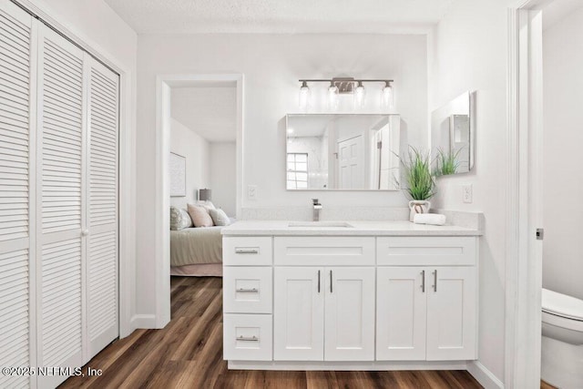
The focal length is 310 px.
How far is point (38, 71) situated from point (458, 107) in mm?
2434

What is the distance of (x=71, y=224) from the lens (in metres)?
1.85

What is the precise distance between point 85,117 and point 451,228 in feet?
7.89

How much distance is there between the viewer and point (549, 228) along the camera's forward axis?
7.91 ft

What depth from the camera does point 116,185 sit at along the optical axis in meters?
2.32

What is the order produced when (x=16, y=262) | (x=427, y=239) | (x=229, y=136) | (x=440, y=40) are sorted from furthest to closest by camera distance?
(x=229, y=136), (x=440, y=40), (x=427, y=239), (x=16, y=262)

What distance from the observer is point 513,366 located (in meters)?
1.58

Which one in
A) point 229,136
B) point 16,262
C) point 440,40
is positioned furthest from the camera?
point 229,136

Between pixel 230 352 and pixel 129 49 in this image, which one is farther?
pixel 129 49

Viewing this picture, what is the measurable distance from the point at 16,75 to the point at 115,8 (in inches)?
42.2

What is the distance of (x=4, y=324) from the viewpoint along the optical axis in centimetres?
139

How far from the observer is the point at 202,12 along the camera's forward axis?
7.38 ft

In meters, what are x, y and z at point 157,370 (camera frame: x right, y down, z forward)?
(-0.83, 1.09, 1.91)

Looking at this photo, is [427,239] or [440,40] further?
[440,40]

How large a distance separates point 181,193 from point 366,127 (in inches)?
160

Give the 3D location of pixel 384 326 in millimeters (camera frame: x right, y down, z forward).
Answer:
(558, 790, 1850)

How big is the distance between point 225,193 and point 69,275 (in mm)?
5821

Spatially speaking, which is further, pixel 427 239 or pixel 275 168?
pixel 275 168

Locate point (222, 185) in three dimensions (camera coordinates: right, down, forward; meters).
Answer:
(-1.69, -0.22, 7.60)

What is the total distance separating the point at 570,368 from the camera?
1.69 metres

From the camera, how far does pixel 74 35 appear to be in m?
1.82

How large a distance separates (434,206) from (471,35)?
119cm

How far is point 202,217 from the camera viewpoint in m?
4.57
